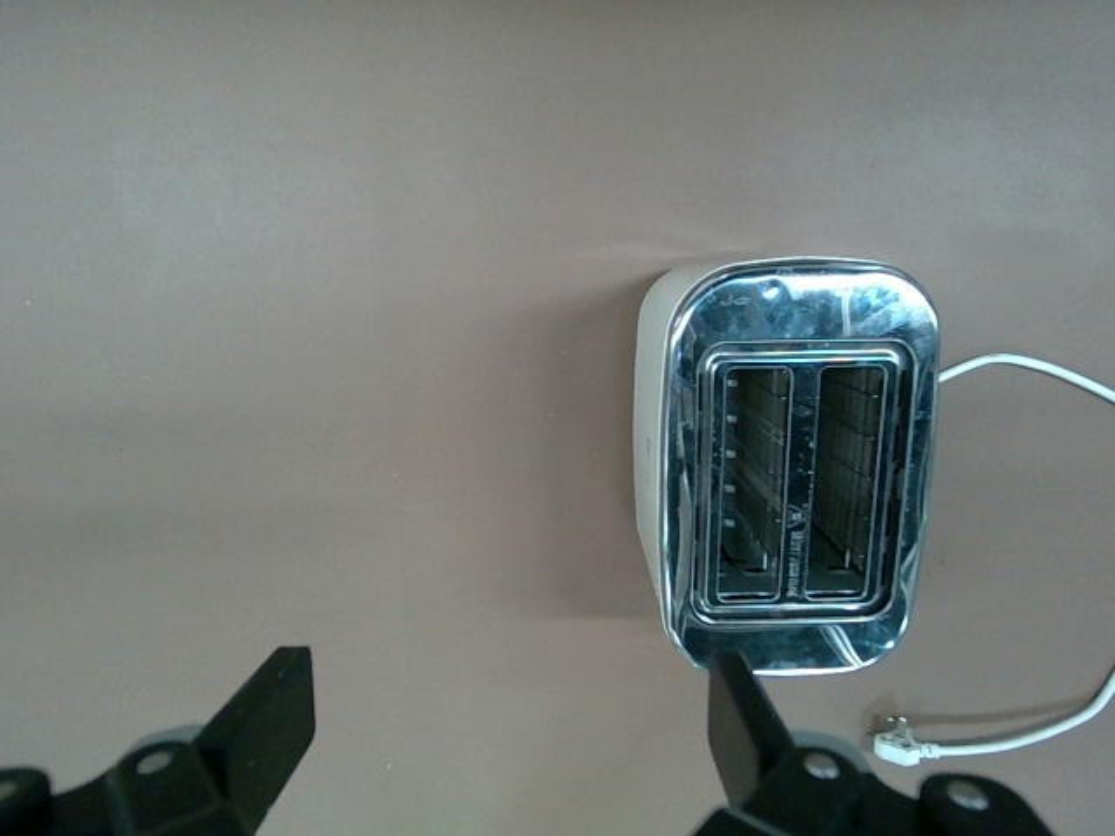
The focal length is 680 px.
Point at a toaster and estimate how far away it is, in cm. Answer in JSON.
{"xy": [791, 460], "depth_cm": 37.7}
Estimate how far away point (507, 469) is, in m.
0.566
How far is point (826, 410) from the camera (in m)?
0.427
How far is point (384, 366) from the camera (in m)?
0.547
